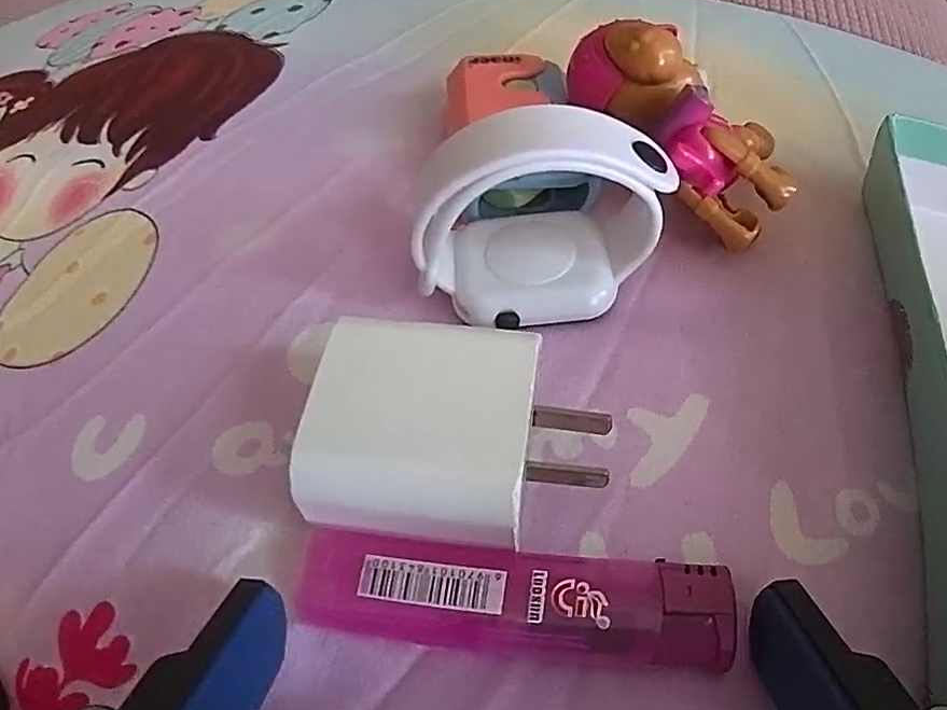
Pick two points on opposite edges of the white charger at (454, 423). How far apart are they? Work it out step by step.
Physical size: about 4.0 cm
Opposite edges: (440, 539), (466, 328)
Size in pixels = sqrt((466 - 440)^2 + (539 - 328)^2) = 213 px
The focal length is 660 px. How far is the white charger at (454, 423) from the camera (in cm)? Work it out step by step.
Distance = focal length * physical size / size in pixels = 660 * 4.0 / 213 = 12.4 cm
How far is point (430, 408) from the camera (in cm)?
11.7
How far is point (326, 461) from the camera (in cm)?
11.2
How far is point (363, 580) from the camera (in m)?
0.114
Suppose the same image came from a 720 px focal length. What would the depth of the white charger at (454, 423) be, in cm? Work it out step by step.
Distance = focal length * physical size / size in pixels = 720 * 4.0 / 213 = 13.5 cm
